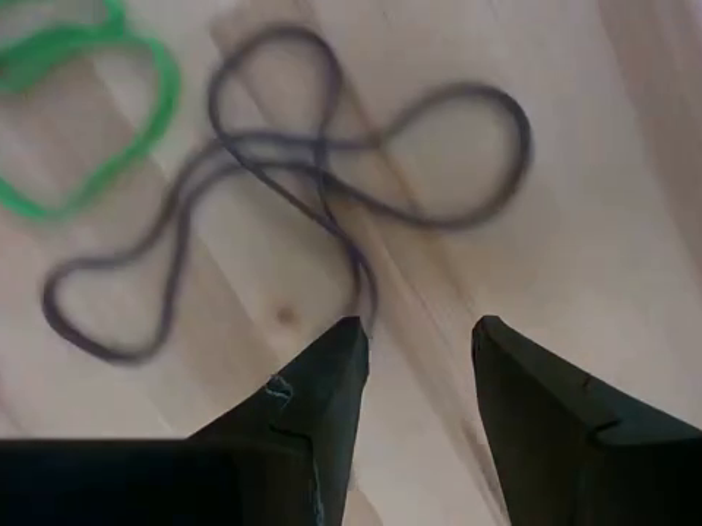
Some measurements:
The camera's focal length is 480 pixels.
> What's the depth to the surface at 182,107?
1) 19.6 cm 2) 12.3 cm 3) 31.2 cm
2
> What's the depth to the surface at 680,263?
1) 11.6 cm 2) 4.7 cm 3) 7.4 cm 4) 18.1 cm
1
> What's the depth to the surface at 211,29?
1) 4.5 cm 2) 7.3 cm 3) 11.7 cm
3
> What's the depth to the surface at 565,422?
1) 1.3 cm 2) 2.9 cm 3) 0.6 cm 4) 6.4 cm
4
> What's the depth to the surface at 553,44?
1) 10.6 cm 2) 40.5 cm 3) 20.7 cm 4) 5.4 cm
1
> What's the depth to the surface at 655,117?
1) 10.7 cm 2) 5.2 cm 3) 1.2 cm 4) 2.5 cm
1
